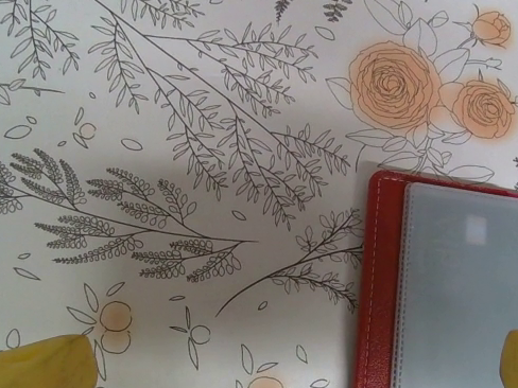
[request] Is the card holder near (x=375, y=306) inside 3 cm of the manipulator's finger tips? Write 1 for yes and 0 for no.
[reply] 0
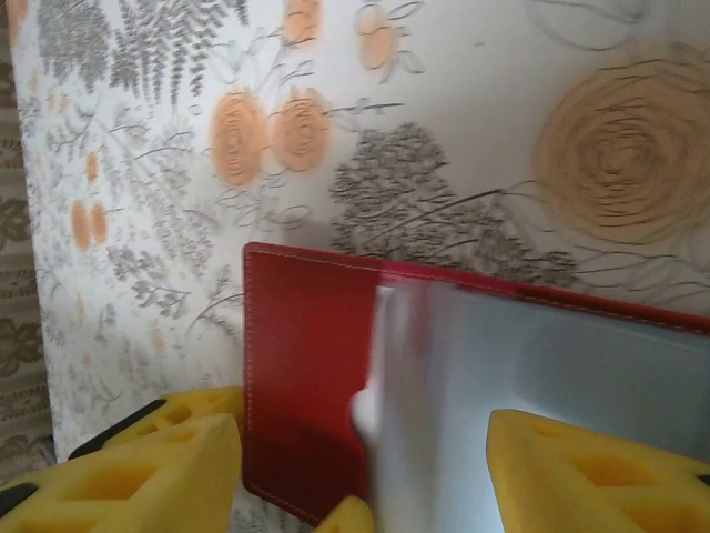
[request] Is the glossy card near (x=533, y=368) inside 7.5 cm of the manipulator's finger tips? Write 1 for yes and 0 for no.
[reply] 1
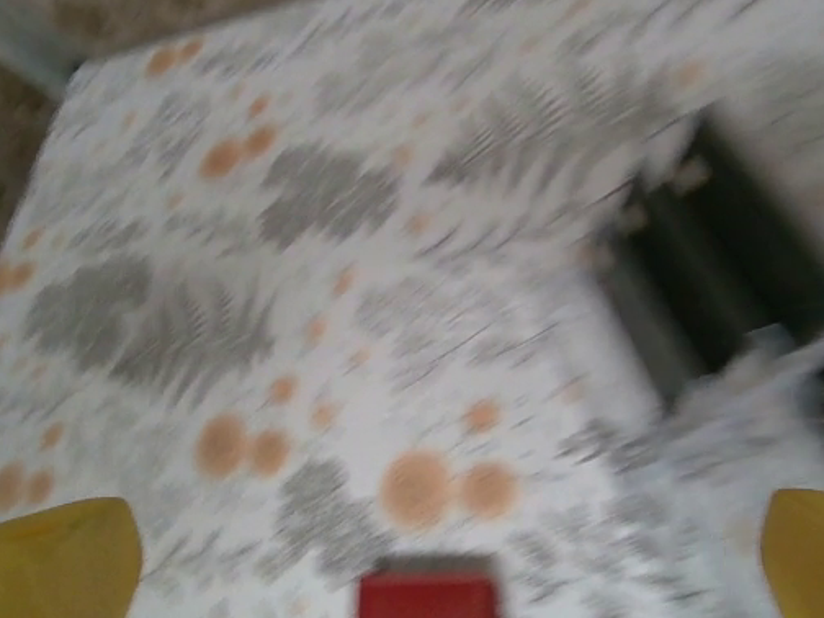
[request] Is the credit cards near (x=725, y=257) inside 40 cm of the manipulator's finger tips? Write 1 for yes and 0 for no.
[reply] 1
